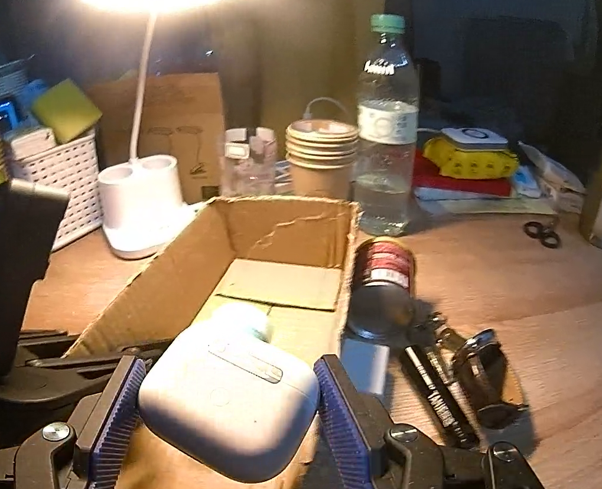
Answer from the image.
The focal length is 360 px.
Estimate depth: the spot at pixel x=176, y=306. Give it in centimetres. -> Looks like 25.1 cm.
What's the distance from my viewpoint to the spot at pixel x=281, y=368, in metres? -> I'd say 0.103 m.
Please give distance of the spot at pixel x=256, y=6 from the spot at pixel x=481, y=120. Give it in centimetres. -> I get 48.1 cm.
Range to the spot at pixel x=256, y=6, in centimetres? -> The depth is 42.0 cm.
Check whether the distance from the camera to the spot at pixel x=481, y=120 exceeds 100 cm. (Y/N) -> N
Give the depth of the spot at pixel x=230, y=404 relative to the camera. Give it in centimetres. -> Looks like 9.1 cm.
